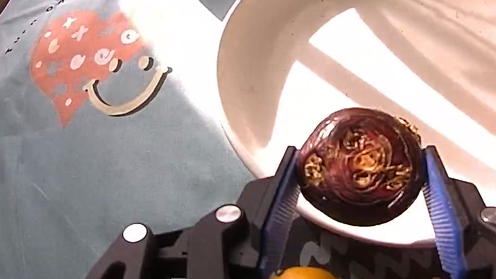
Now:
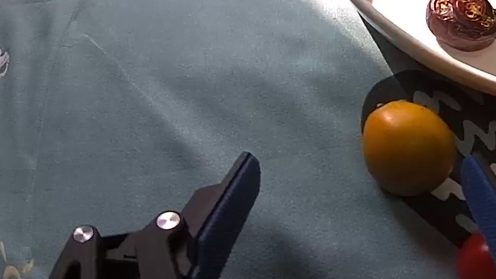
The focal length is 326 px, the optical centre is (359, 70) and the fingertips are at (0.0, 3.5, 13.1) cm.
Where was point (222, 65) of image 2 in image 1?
[146, 221]
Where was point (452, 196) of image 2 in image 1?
out of view
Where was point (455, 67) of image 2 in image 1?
[350, 234]
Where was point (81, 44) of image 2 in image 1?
[32, 194]
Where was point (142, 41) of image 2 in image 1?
[79, 193]
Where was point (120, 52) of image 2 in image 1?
[64, 205]
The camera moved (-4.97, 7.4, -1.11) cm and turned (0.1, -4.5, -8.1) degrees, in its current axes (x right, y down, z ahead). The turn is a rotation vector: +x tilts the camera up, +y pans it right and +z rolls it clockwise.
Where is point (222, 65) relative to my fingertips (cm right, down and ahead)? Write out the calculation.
Match in image 1: (146, 221)
Lens distortion: too large to triangulate
Depth by eye ≈ 16.9 cm
Right of the camera ≈ -7.6 cm
Down from the camera ≈ -0.2 cm
Offset = (right, down, depth) - fingertips = (-7.6, -0.2, 16.9) - (0.0, 3.5, 13.1) = (-7.6, -3.7, 3.8) cm
Between the fingers? no
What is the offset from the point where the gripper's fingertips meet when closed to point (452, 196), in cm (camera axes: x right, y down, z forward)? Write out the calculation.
Match in image 1: out of view, so can't triangulate
Depth by eye ≈ 14.1 cm
Right of the camera ≈ 4.4 cm
Down from the camera ≈ 6.0 cm
Offset = (right, down, depth) - fingertips = (4.4, 6.0, 14.1) - (0.0, 3.5, 13.1) = (4.4, 2.5, 1.0) cm
Between the fingers? no
